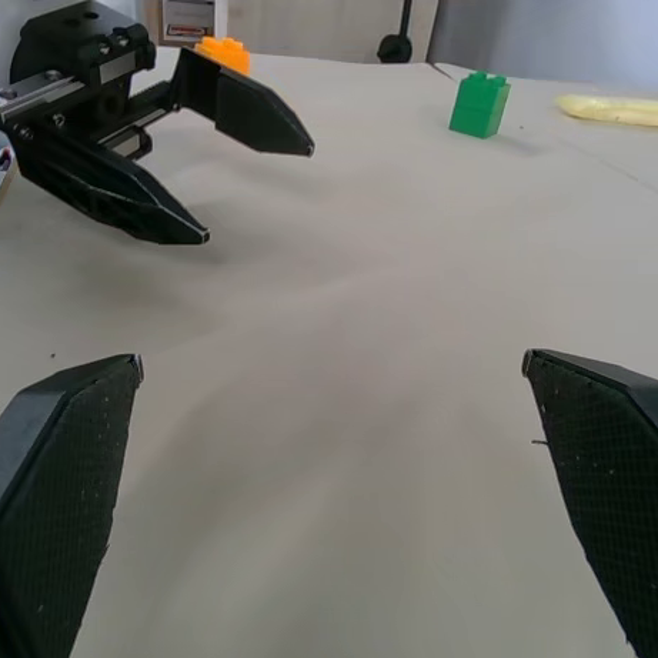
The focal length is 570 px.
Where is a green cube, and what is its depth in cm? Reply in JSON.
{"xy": [478, 107], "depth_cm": 42.9}
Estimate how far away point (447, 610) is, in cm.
11.4
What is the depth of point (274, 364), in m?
0.177
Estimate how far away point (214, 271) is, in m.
0.216
